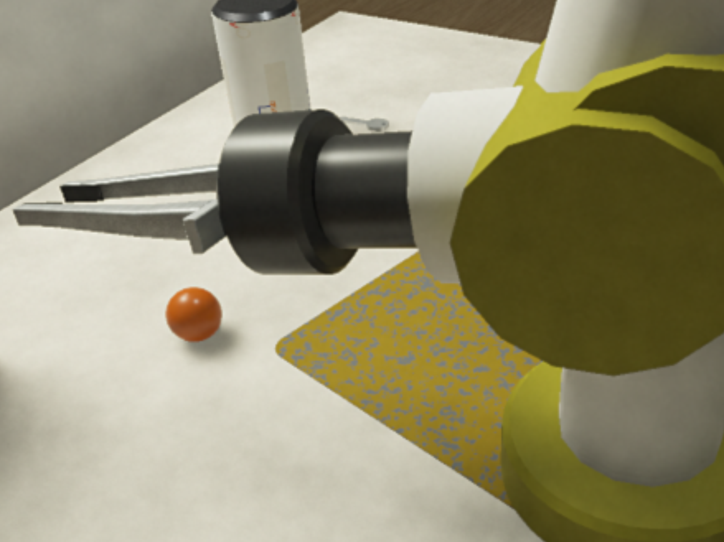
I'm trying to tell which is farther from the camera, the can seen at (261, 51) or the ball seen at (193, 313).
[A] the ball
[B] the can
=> [B] the can
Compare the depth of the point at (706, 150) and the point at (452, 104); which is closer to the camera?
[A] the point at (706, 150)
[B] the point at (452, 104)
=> [A] the point at (706, 150)
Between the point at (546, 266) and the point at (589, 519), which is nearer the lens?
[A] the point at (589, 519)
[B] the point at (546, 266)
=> [B] the point at (546, 266)
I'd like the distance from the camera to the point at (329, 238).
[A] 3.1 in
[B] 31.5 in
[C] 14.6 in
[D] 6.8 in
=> [C] 14.6 in
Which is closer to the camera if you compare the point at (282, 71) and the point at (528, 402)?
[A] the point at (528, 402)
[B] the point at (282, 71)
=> [A] the point at (528, 402)
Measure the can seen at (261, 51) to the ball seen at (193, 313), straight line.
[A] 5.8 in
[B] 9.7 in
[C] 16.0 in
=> [B] 9.7 in
